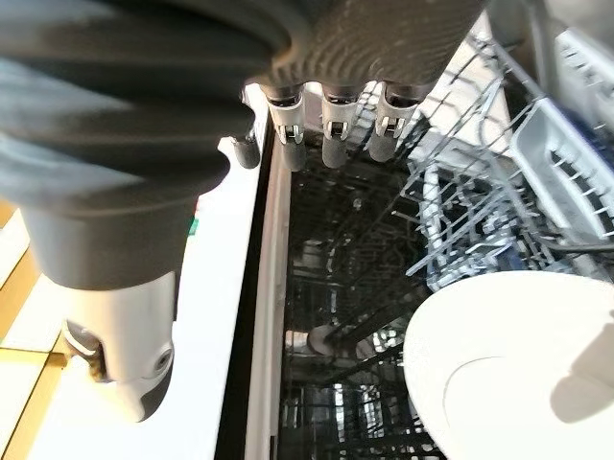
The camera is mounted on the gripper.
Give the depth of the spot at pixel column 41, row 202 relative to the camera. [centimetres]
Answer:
Around 4.8 cm.
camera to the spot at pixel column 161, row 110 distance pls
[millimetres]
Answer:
Its depth is about 47 mm.
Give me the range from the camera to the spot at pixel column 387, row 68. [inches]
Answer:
The depth is 3.2 in.
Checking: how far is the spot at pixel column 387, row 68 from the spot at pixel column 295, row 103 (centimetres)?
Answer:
About 6.7 cm.
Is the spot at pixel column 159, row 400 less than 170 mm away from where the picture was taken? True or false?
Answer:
true
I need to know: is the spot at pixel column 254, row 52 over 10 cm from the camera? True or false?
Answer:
false
